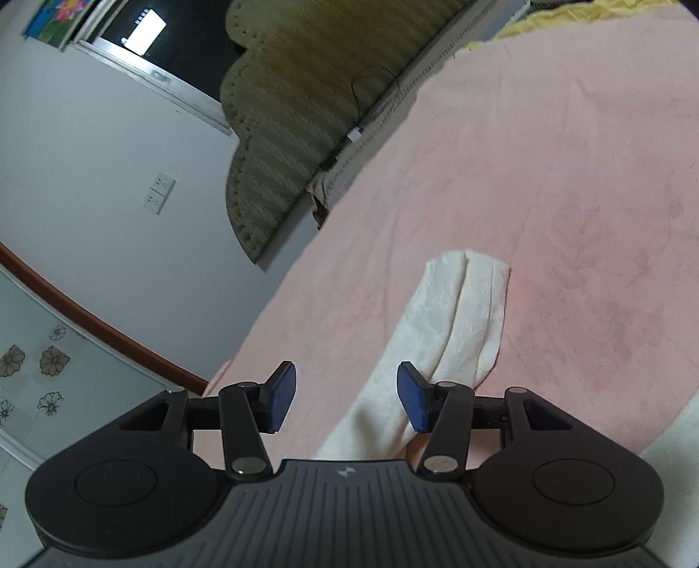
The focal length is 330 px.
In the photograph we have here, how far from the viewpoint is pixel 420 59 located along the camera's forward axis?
1.024 meters

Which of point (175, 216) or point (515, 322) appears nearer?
point (515, 322)

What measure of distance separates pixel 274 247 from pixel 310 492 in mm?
1369

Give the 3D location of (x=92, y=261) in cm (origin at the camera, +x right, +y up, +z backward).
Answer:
(-123.1, 16.1, -122.4)

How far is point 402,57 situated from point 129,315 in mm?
1720

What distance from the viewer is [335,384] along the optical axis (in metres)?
0.287

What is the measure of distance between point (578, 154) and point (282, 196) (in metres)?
1.186

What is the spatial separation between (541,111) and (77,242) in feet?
5.765

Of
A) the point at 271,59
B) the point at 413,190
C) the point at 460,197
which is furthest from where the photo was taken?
the point at 271,59

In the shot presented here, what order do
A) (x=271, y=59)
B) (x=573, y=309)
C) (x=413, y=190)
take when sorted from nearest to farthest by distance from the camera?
(x=573, y=309) < (x=413, y=190) < (x=271, y=59)

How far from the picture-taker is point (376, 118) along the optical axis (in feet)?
3.190

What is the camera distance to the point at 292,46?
98.2 cm

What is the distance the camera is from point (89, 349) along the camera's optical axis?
1211 millimetres

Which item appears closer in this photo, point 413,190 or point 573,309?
point 573,309

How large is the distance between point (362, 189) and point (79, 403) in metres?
1.366

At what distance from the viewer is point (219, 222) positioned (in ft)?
4.218

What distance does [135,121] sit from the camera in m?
1.031

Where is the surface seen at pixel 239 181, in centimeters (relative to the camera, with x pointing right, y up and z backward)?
(-42.4, 44.7, -119.3)

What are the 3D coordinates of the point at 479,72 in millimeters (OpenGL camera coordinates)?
(192, 320, -362)

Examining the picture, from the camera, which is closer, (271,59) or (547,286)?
(547,286)

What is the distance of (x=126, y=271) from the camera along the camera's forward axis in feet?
4.211

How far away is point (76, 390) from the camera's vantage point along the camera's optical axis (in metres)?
0.990

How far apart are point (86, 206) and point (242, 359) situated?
49.81 inches
